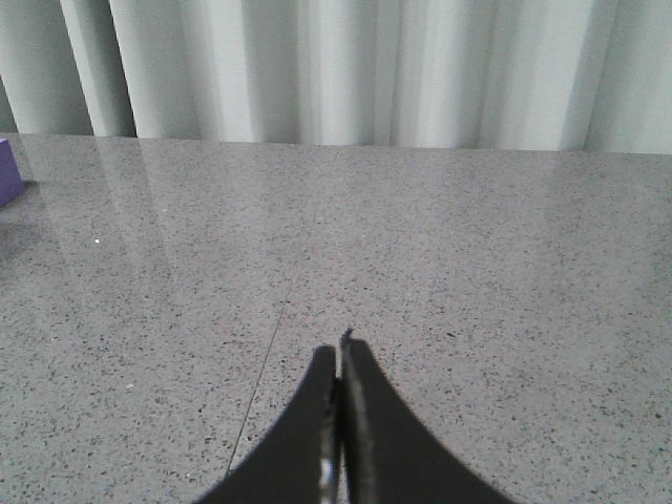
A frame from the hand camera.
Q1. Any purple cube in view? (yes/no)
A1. Yes

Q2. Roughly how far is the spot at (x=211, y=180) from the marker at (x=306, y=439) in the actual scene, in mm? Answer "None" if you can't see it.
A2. None

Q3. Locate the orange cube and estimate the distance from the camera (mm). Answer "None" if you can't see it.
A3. None

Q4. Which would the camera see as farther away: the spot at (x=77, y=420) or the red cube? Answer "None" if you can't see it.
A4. None

